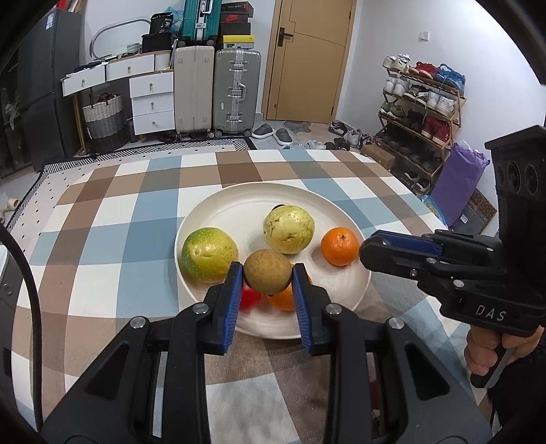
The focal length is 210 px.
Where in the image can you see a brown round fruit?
(268, 272)

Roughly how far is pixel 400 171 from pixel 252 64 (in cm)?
159.1

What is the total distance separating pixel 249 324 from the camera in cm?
17.8

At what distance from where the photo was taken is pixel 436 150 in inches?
51.97

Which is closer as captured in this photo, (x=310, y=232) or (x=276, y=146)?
(x=310, y=232)

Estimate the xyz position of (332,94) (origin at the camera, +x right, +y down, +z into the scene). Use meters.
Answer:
(0.851, -1.588, 2.353)

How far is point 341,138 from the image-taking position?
2220mm

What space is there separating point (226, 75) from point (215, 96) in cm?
20.2

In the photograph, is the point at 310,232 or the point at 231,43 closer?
the point at 310,232

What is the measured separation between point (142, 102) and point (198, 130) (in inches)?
23.64

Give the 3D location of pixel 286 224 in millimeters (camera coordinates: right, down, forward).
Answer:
(19, 11, 221)

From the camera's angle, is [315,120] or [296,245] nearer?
[296,245]

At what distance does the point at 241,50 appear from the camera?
1304mm

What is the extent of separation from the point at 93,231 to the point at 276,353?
0.30m

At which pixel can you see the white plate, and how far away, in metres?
(239, 208), 0.298 metres

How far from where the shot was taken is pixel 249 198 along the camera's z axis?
31.1cm

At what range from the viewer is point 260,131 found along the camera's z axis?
6.072ft

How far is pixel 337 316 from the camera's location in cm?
7.1

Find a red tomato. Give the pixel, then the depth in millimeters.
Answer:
(249,299), 176 millimeters

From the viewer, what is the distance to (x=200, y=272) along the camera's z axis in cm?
17.8
